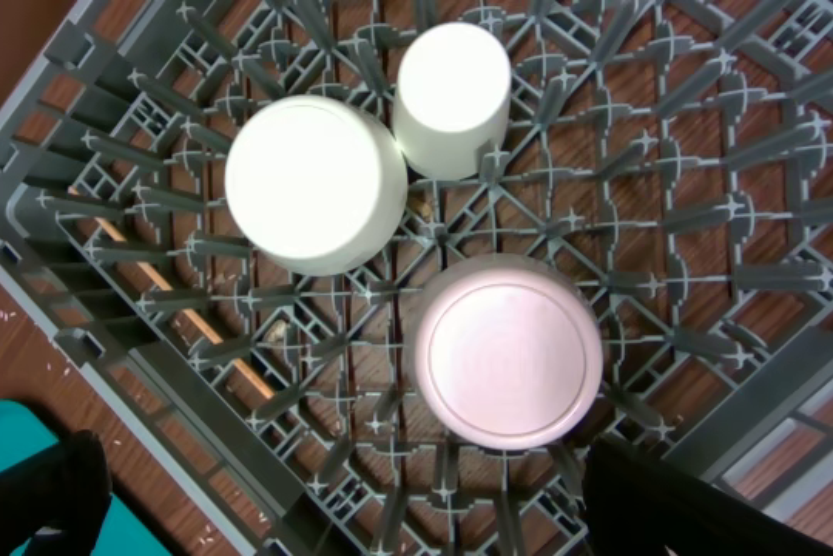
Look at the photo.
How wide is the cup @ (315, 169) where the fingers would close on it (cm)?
11.4 cm
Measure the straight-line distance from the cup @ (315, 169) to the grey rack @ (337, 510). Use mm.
252 mm
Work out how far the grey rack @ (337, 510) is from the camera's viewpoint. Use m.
0.375 m
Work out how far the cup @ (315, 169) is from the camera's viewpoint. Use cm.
29.5 cm
